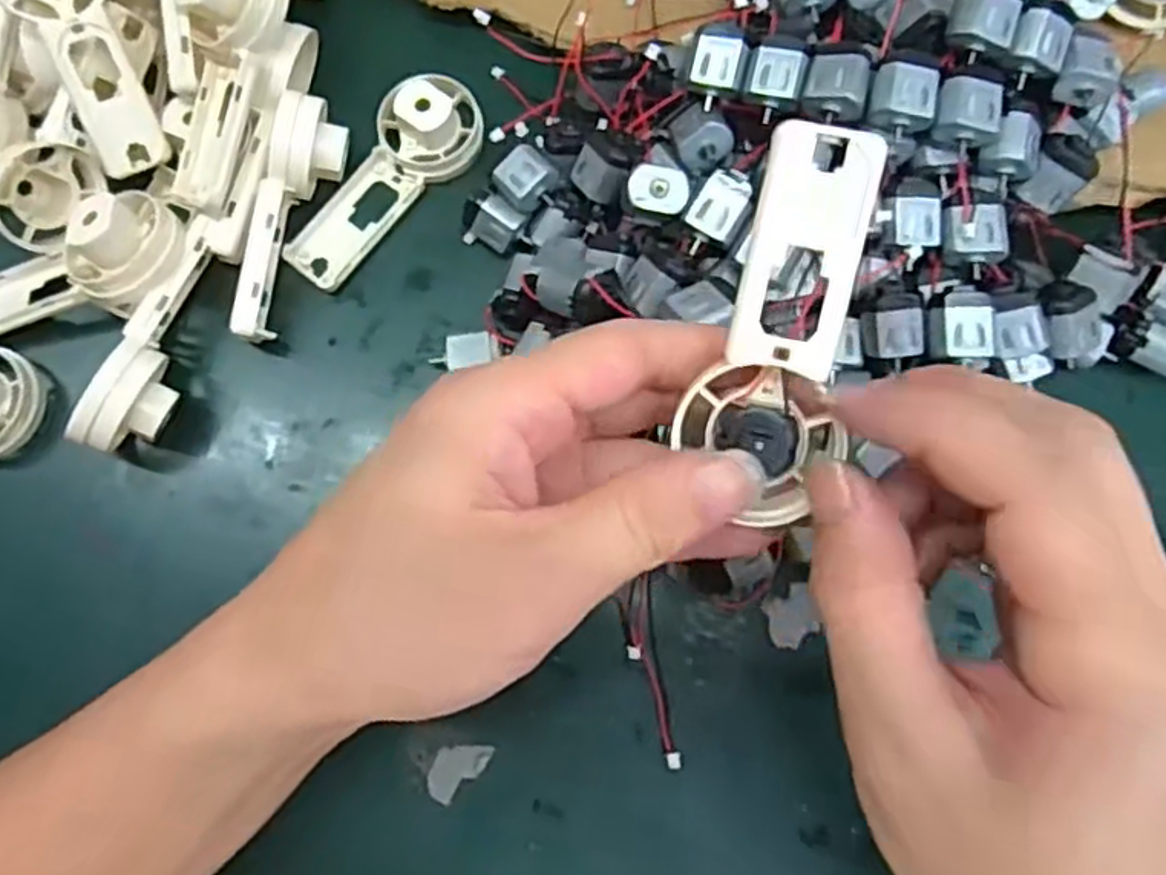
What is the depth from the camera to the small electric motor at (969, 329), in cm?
28.3
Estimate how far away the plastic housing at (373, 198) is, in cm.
33.8
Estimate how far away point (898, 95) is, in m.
0.275
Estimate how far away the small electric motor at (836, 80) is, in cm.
28.8
